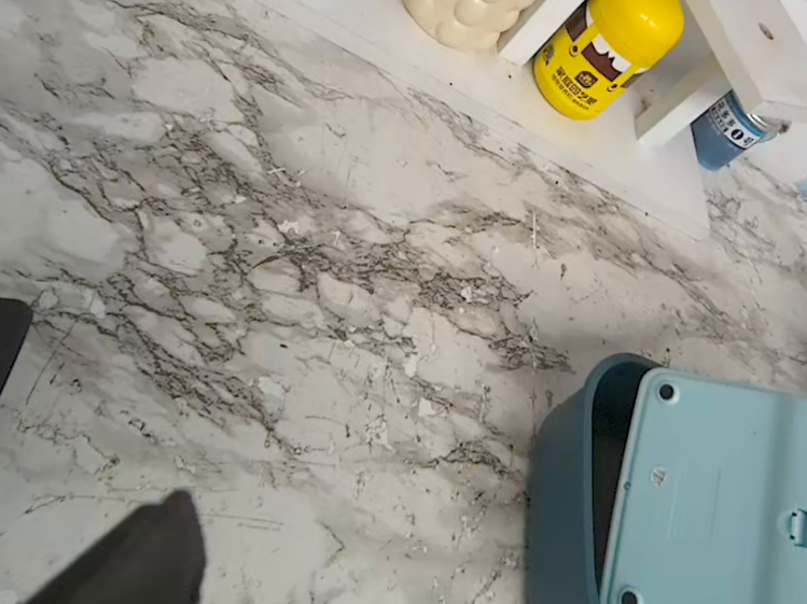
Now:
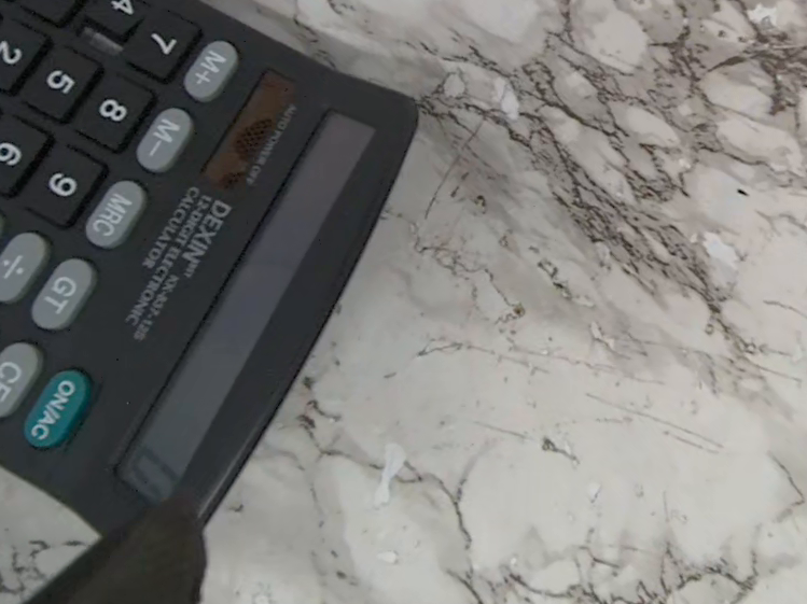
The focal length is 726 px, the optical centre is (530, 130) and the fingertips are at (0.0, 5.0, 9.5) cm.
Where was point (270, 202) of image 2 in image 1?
out of view
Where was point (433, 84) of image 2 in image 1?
[30, 299]
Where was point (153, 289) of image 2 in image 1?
out of view
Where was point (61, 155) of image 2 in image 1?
out of view
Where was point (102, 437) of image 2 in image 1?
out of view
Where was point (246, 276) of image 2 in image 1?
out of view
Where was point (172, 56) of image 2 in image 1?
out of view
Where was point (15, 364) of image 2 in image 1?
out of view
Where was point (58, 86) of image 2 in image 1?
out of view
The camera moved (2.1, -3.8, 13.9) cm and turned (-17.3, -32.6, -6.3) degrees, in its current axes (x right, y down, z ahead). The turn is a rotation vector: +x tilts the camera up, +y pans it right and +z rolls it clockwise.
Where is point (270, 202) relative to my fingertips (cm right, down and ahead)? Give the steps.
Match in image 1: out of view, so can't triangulate
Depth: about 19.2 cm
Right of the camera = (x - centre x) * depth / focal length = (270 - 530) * 19.2 / 726 = -6.9 cm
Down from the camera = (y - centre y) * depth / focal length = (202 - 130) * 19.2 / 726 = 1.9 cm
From the fingertips = (right, down, depth) - fingertips = (-6.9, 1.9, 19.2) - (0.0, 5.0, 9.5) = (-6.9, -3.1, 9.7) cm
Between the fingers? no
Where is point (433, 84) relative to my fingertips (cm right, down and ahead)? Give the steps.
Match in image 1: (30, 299)
Lens distortion: small
Corrected for the turn = (30, 299) rotated by (17.3, 32.6, 6.3) degrees = (509, 37)
Parallax in x = 509 - 433 = 76 px
Pixels from centre = 509 - 530 = -21 px
Depth = (focal length * move right - pixels from centre * move ahead) / parallax = (726 * 2.1 - (-21) * 13.9) / 76 = (1524.6 - (-291.9)) / 76 = 1816.5 / 76 = 23.9 cm
Right of the camera = (x - centre x) * depth / focal length = (433 - 530) * 23.9 / 726 = -3.2 cm
Down from the camera = (y - centre y) * depth / focal length = (84 - 130) * 23.9 / 726 = -1.5 cm
From the fingertips = (right, down, depth) - fingertips = (-3.2, -1.5, 23.9) - (0.0, 5.0, 9.5) = (-3.2, -6.5, 14.4) cm
Between the fingers? no
